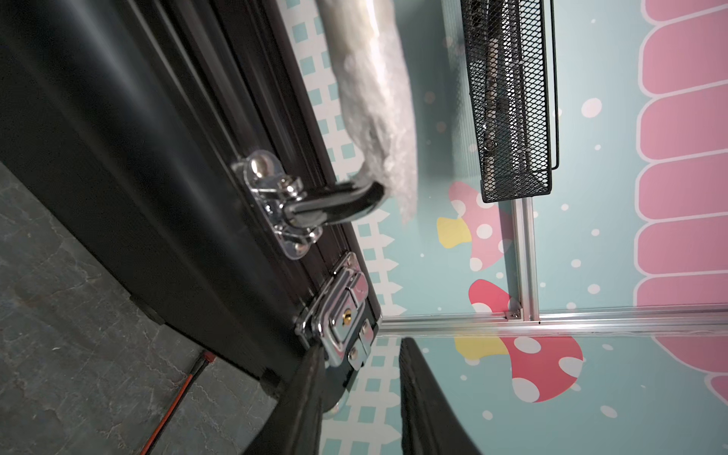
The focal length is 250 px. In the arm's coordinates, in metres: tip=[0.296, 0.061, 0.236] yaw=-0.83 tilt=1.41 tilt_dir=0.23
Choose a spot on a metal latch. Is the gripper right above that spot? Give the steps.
Metal latch: at (334, 321)
Where the gripper would land: (3, 372)
Offset right in the picture ~ 0.013 m
Offset up in the picture ~ 0.018 m
Picture right, in the arm's axes = (cos(yaw), sin(yaw)) = (cos(-0.83), sin(-0.83)) = (0.675, -0.738)
Picture up, in the arm's axes = (-sin(yaw), cos(yaw)) = (0.738, 0.675)
Move = offset right * picture right + offset up * picture up = 0.013 * (0.675, -0.738) + 0.018 * (0.738, 0.675) = (0.022, 0.003) m
Goal = tip + move = (0.296, 0.061) + (0.022, 0.003) = (0.318, 0.064) m
Length of the move = sqrt(0.022**2 + 0.003**2) = 0.022 m
Lined up (within 0.02 m)? 0.022 >= 0.02, so no
